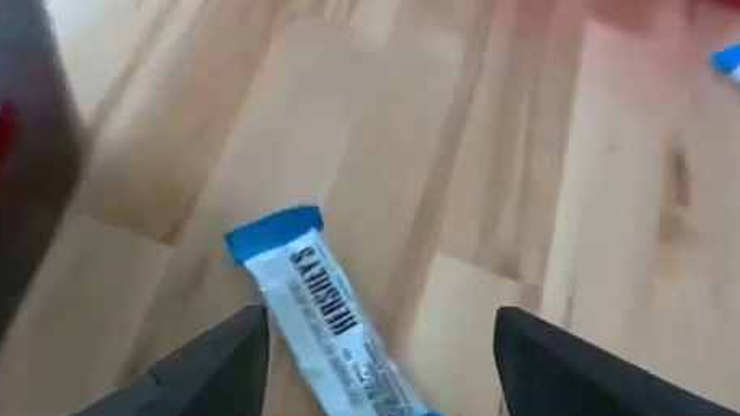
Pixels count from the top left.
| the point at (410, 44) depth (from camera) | 0.235 metres |
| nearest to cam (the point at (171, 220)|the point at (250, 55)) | The point at (171, 220) |
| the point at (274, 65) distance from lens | 0.217 metres |
